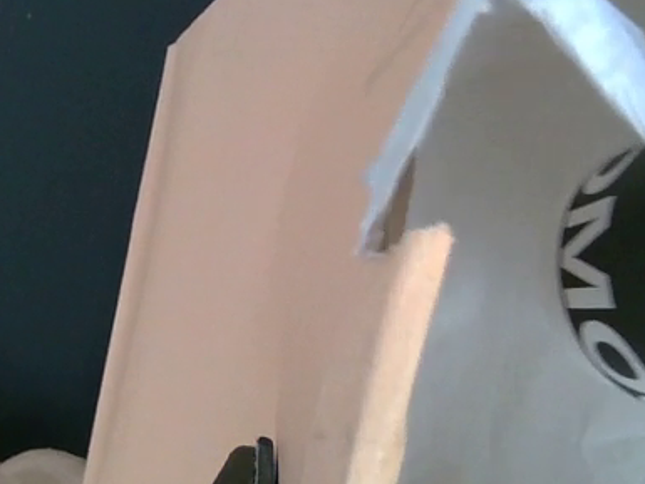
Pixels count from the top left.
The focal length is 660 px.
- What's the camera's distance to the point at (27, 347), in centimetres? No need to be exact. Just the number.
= 36
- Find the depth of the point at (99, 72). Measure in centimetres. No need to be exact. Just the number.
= 38
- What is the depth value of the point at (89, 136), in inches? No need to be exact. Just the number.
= 15
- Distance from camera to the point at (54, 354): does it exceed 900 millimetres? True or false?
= false
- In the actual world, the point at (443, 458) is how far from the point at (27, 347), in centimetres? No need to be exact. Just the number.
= 24
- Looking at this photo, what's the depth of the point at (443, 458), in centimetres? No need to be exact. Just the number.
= 31
